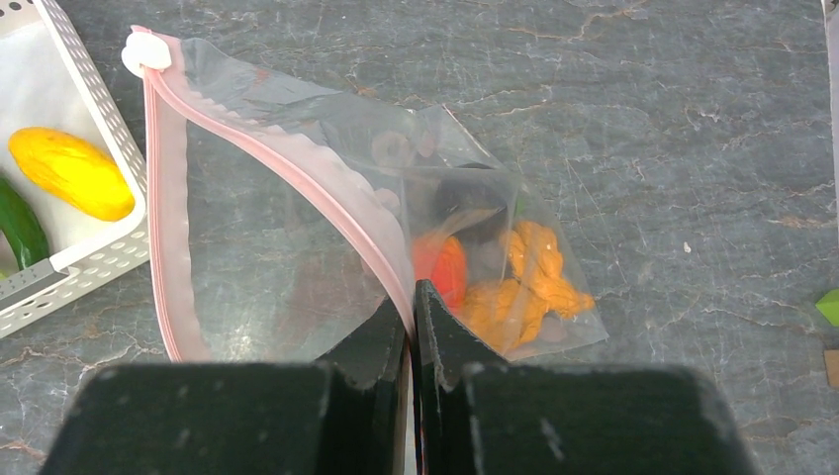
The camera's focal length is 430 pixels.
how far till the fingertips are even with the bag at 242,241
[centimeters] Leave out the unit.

14.4

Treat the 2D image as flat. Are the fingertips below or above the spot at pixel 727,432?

above

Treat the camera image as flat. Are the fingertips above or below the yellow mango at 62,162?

below

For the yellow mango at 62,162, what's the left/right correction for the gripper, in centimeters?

26.4 to the left

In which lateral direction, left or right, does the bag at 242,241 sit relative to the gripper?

left

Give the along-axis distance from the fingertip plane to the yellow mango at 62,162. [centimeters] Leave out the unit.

16.3

